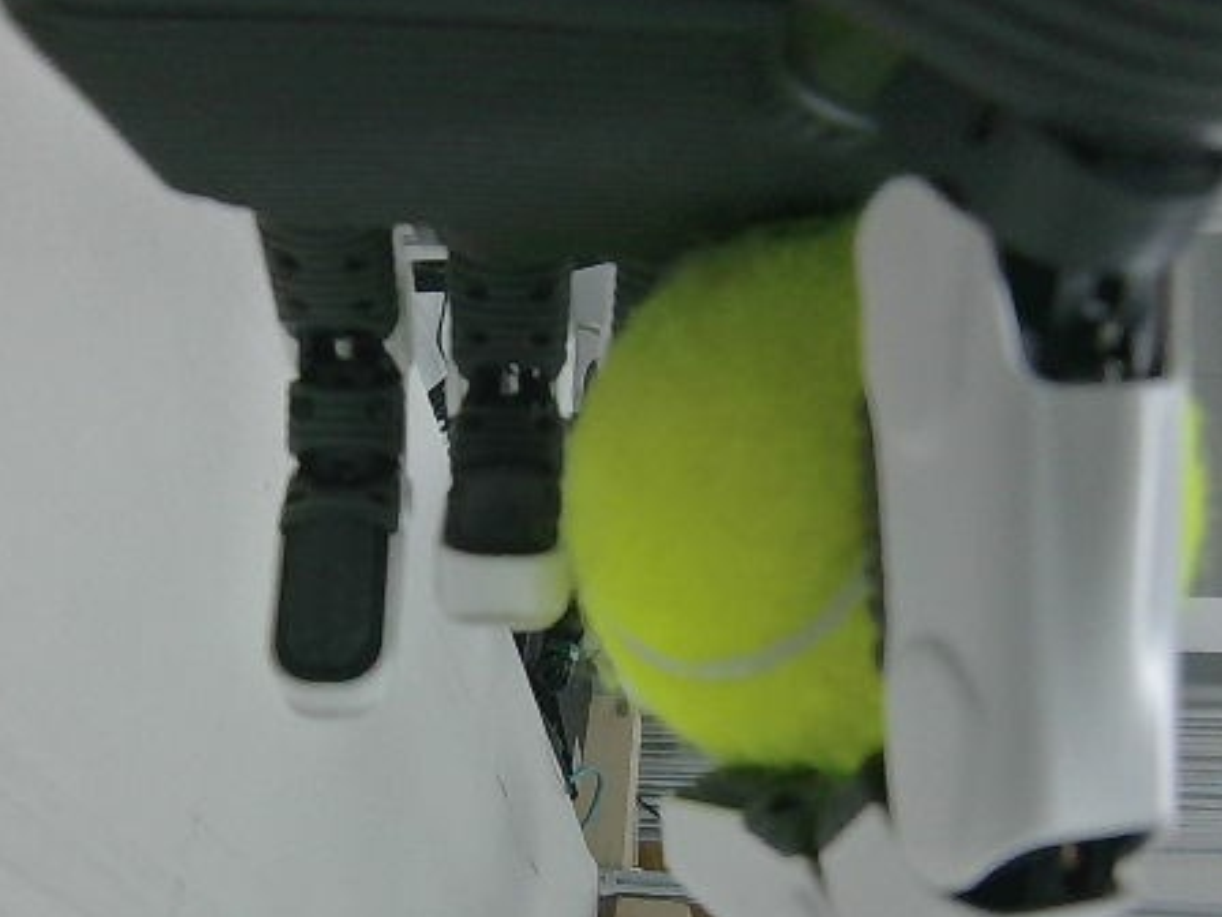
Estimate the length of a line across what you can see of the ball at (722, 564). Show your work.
Physical size ~ 4.7 cm
Edge pixels: (698, 259), (738, 762)
Size in the image = sqrt((738 - 698)**2 + (762 - 259)**2) = 505 px
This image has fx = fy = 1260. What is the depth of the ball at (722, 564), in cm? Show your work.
Depth = focal length * physical size / size in the image = 1260 * 4.7 / 505 = 11.7 cm
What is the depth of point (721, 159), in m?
0.091
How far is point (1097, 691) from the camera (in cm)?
8.5
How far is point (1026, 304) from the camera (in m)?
0.078
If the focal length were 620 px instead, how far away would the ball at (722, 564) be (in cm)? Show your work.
Depth = focal length * physical size / size in the image = 620 * 4.7 / 505 = 5.8 cm
